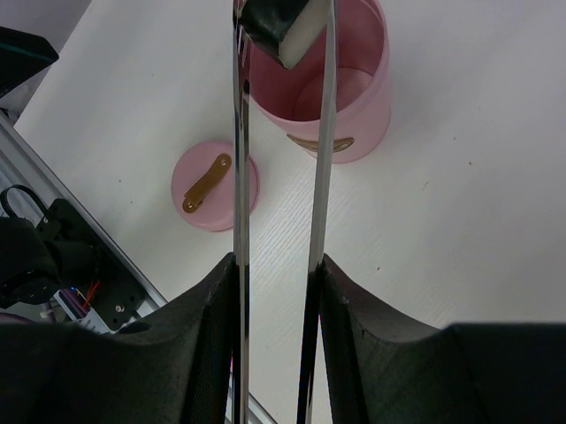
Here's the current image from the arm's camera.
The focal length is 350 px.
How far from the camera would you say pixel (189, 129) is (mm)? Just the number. 436
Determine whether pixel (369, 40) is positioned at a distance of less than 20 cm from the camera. no
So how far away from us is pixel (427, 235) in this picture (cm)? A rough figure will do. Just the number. 35
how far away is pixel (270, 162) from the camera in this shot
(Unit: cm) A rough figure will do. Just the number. 40
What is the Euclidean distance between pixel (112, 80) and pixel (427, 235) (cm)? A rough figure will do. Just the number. 45
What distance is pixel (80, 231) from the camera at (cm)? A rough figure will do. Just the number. 47
